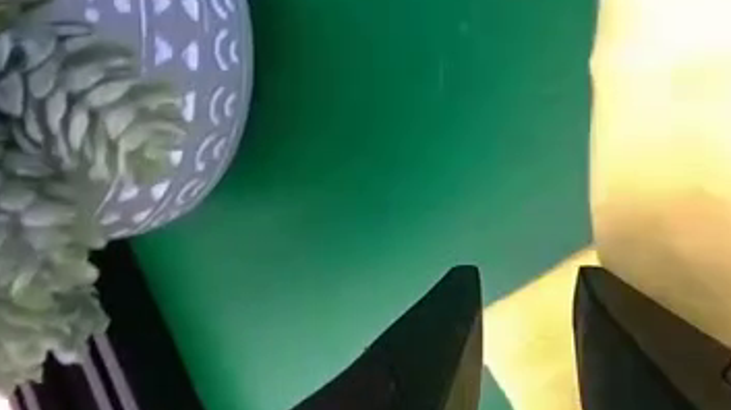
- how far away is the surface at <582, 42> from the camera in this shot
Use centimeters.
- Close to 12.7 centimetres.
- Work out how far the surface at <228, 348> is from the grey patterned pot at <181, 40>. Use centimeters.
- Around 9.7 centimetres, point to point.
- Find the depth of the grey patterned pot at <181, 40>. Use centimeters.
- The grey patterned pot at <181, 40> sits about 14.5 centimetres away.
